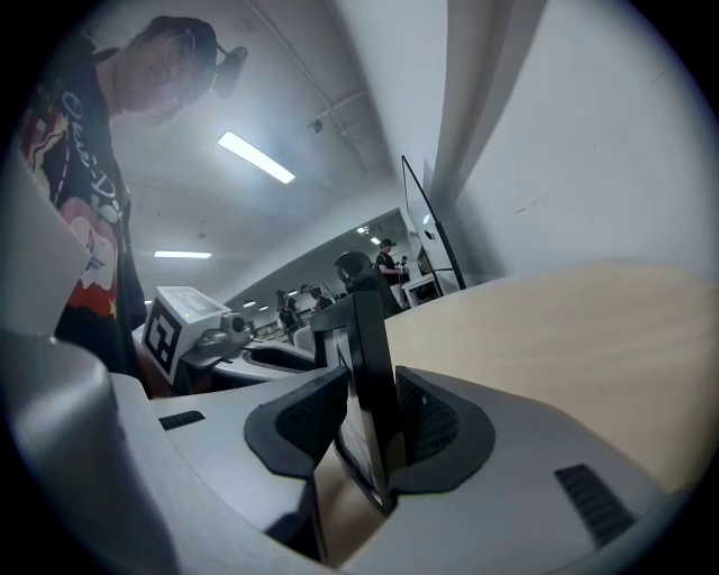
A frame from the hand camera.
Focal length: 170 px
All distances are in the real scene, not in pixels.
the spot at 238,202 / the spot at 260,178 distance: 0.8 m
the spot at 353,131 / the spot at 345,144 distance: 0.4 m
the spot at 518,245 / the spot at 355,130 distance: 2.5 m
distance to the spot at 238,202 minus distance to the spot at 355,130: 0.7 m
far object the spot at 260,178 vs the spot at 518,245: the spot at 260,178
the spot at 252,280-the spot at 345,144 closer to camera: the spot at 345,144
the spot at 353,131 depth estimate: 1.9 m
